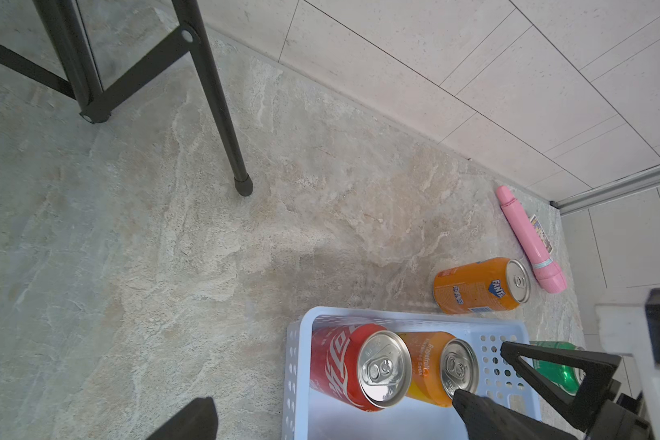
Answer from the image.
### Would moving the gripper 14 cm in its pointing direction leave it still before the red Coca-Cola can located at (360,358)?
No.

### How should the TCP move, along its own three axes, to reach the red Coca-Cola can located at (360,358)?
Right by 1.3 cm / down by 7.2 cm / forward by 8.7 cm.

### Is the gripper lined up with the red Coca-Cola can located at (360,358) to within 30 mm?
No.

